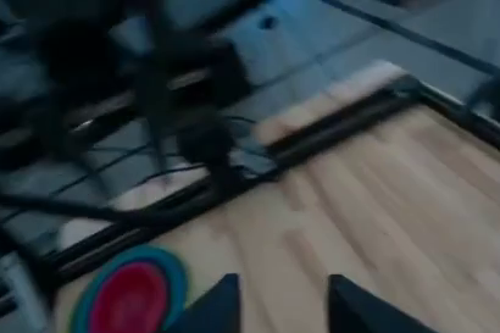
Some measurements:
Give the distance from the end effector fingertips to the bowls near [127, 303]. Tell me briefly. About 43.6 cm straight-line.
